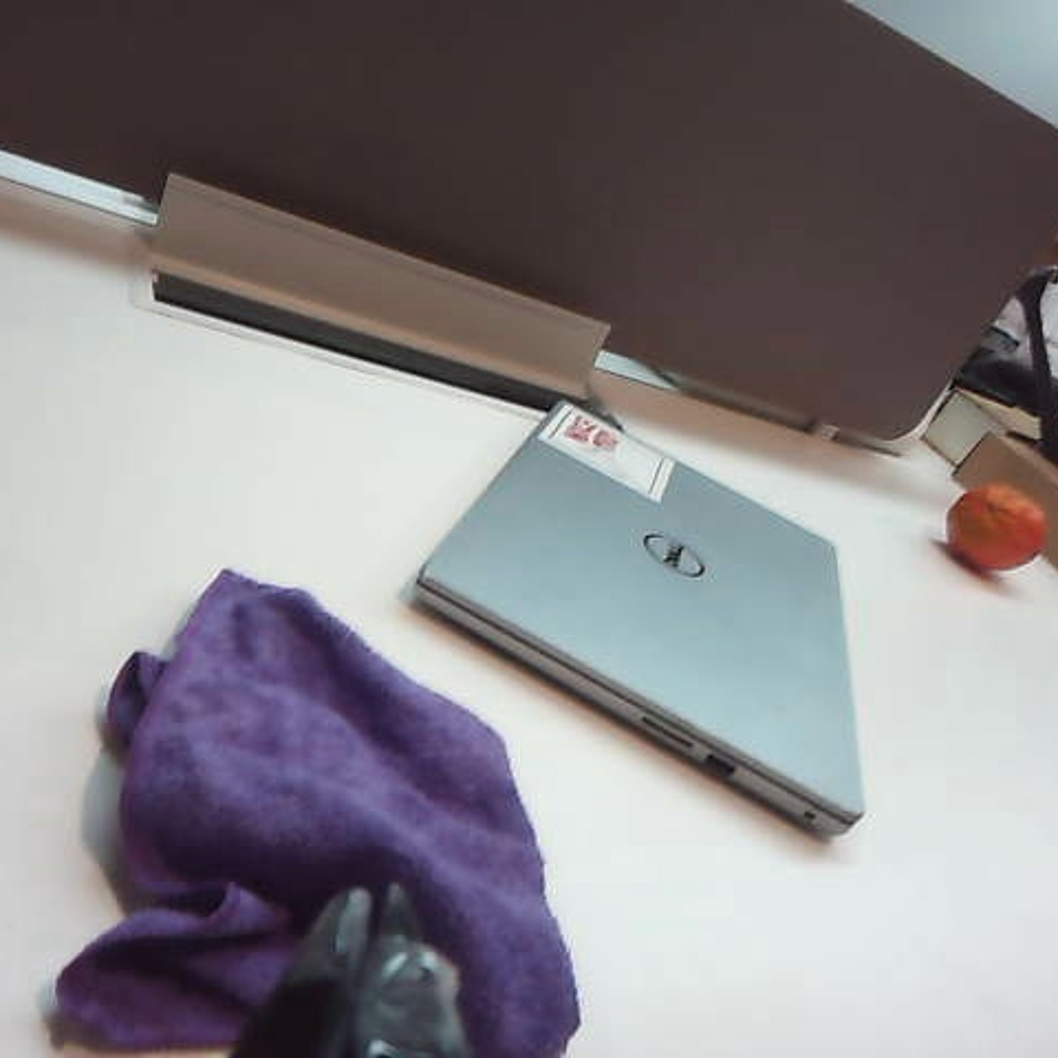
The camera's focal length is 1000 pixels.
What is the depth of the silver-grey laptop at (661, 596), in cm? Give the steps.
Real size ≈ 22.3 cm
Opposite edges: (483, 496), (852, 704)
Size in the image = √((852 - 483)² + (704 - 496)²) = 424 px
Distance from the camera = focal length · real size / size in the image = 1000 · 22.3 / 424 = 52.6 cm
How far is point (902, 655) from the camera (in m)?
0.664
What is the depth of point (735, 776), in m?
0.450
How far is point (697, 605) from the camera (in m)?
0.550
